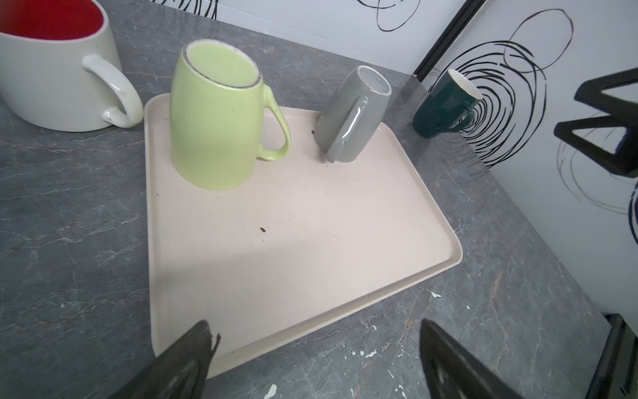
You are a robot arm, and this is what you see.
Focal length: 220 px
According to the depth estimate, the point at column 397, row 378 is 21.4 centimetres from the camera.
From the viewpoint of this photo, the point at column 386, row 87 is 28.5 centimetres away.
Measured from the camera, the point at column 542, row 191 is 53.3 centimetres away.
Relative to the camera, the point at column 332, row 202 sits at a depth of 29.0 centimetres.
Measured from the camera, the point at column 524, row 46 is 53.8 centimetres away.
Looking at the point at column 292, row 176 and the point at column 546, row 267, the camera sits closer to the point at column 292, row 176.
